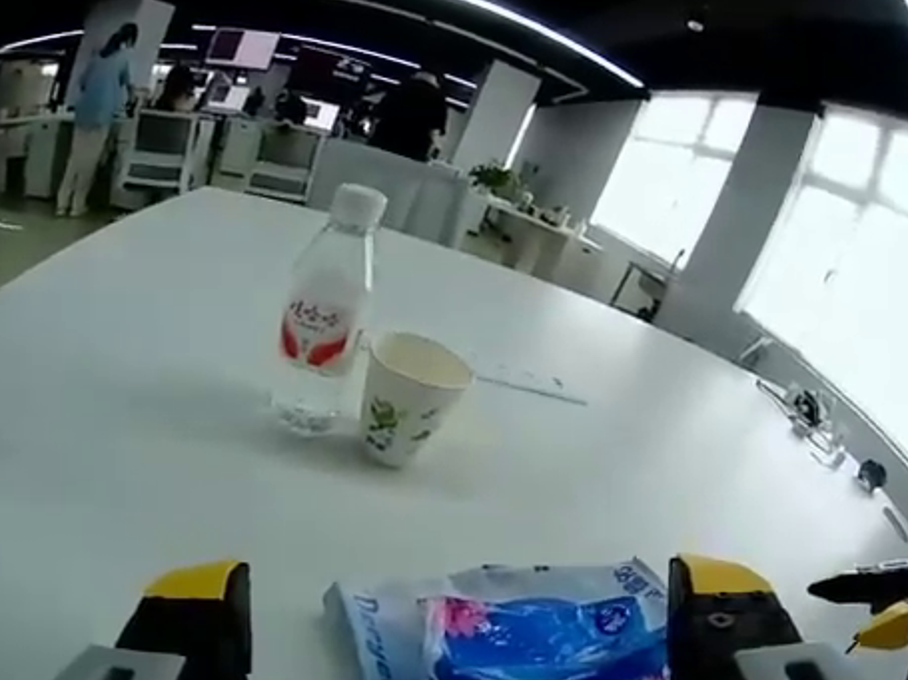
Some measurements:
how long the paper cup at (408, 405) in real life roughly 0.09 meters
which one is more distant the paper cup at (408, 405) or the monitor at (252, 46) the monitor
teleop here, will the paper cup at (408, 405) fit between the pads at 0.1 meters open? yes
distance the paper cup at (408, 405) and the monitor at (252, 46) roughly 3.59 meters
